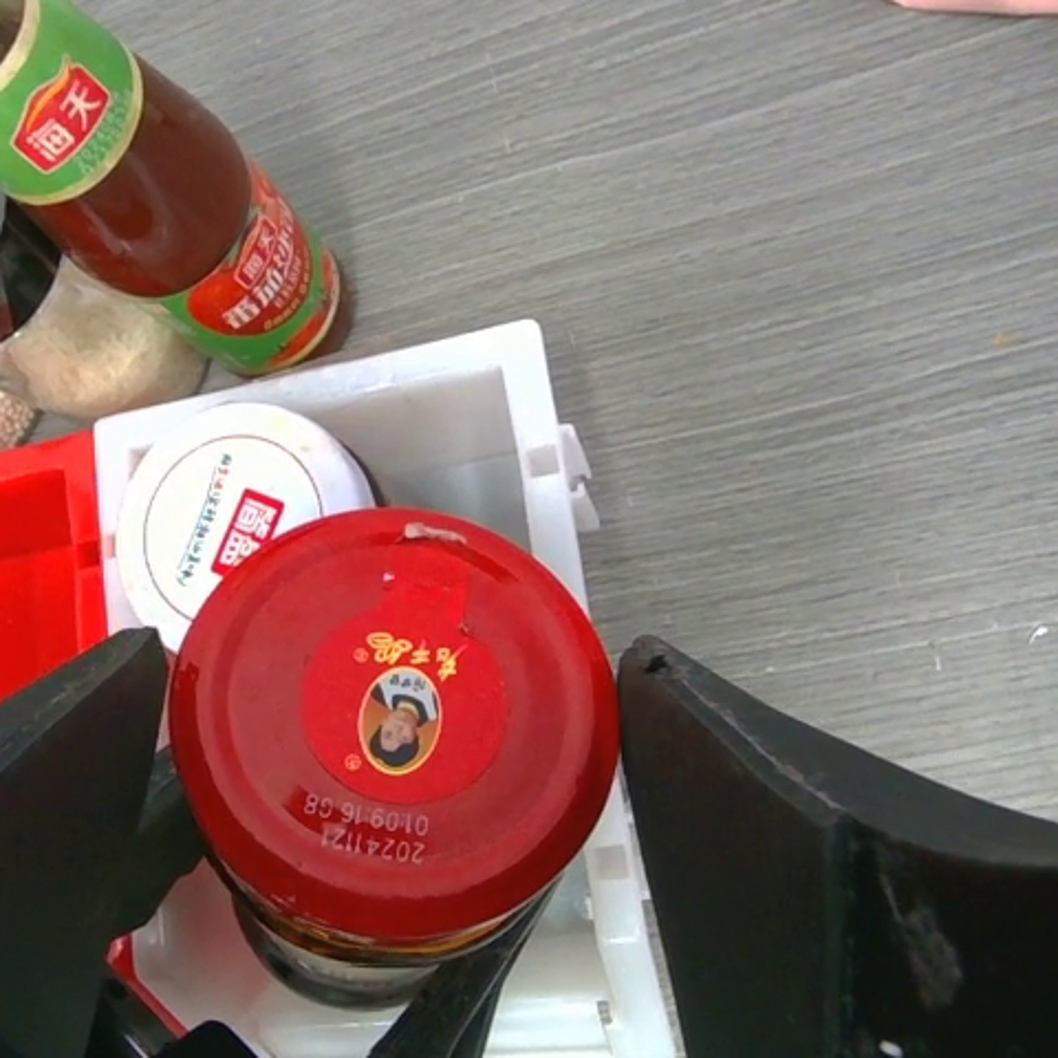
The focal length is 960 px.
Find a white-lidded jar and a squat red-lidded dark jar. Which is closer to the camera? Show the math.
White-lidded jar: at (245, 472), depth ≈ 21.7 cm
Squat red-lidded dark jar: at (395, 710), depth ≈ 13.4 cm
Compare the depths: 13.4 < 21.7
Closer to the camera: squat red-lidded dark jar
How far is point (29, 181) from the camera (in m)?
0.203
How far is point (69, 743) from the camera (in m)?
0.110
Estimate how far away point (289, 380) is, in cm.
23.8
